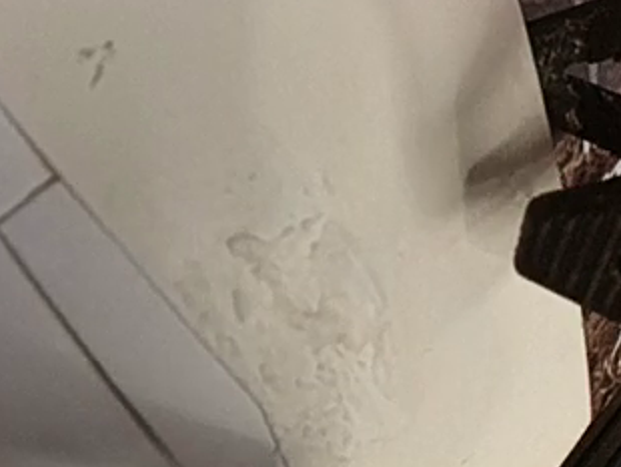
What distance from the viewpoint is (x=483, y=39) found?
138 millimetres

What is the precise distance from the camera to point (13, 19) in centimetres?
7.6

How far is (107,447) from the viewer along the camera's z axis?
9.9 cm

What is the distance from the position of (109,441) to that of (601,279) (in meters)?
0.08

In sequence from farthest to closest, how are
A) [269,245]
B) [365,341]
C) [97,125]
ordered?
[365,341]
[269,245]
[97,125]

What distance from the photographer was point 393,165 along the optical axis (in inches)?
5.00

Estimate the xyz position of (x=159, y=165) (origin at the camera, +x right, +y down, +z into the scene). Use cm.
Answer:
(-2.1, -1.0, 9.5)

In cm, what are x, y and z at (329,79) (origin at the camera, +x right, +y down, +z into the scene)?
(0.3, -2.6, 11.3)

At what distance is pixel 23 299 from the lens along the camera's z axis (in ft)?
0.28

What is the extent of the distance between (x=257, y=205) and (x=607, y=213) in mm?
53

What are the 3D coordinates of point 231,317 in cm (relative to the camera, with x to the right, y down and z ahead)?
(-1.3, 1.4, 11.0)

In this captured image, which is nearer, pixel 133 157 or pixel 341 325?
pixel 133 157

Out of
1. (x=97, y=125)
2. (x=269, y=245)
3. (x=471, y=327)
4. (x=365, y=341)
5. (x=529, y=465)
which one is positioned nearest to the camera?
(x=97, y=125)

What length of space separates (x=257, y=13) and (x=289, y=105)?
1.6 centimetres

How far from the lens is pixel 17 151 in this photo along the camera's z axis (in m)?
0.08

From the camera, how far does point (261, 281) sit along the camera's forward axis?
0.369 feet

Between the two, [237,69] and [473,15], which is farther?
[473,15]

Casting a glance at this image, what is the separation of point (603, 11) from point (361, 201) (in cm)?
5.9

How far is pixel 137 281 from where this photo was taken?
9.7cm

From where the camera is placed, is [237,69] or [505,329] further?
[505,329]

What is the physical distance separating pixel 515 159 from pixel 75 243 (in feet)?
0.34

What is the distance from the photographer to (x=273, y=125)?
0.351 feet

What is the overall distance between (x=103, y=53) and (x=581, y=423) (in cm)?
19.9
